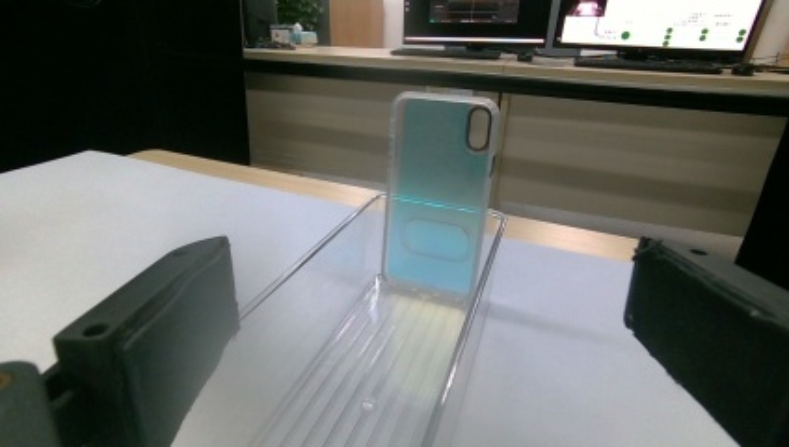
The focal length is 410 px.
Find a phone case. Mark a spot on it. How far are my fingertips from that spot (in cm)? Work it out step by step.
Where the fingertips would meet: pixel (425, 246), depth: about 11.2 cm
Phone case: pixel (443, 200), depth: about 29.1 cm
Forward = object depth - fingertip depth = 29.1 - 11.2 = 17.9 cm
Right of the fingertips: about 2.7 cm
Down from the fingertips: about -2.3 cm
Distance = sqrt(forward^2 + right^2 + down^2) = sqrt(17.9^2 + 2.7^2 + (-2.3)^2) = 18.2 cm
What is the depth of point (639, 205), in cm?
139.8
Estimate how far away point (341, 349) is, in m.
0.262
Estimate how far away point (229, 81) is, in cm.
132.1
